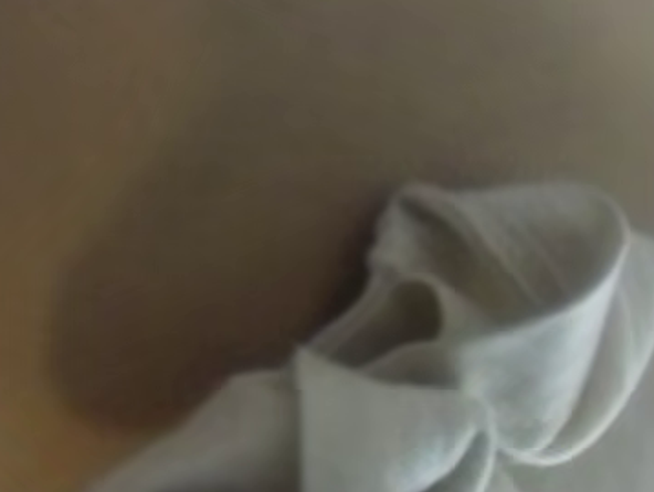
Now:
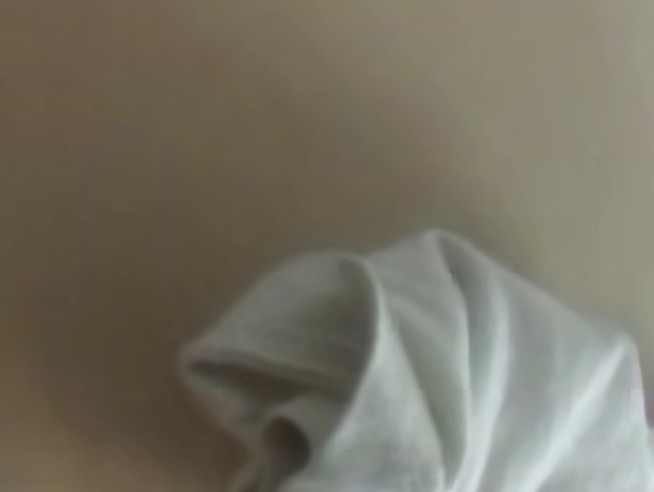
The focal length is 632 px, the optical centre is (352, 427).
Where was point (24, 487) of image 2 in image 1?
out of view
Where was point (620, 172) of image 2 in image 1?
out of view
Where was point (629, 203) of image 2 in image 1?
out of view
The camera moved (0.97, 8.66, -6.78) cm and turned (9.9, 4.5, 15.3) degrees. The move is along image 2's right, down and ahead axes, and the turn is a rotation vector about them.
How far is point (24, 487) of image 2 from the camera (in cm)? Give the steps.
Match in image 1: out of view, so can't triangulate
Depth by eye ≈ 15.2 cm
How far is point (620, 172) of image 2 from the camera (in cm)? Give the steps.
Match in image 1: out of view, so can't triangulate
Depth by eye ≈ 26.7 cm
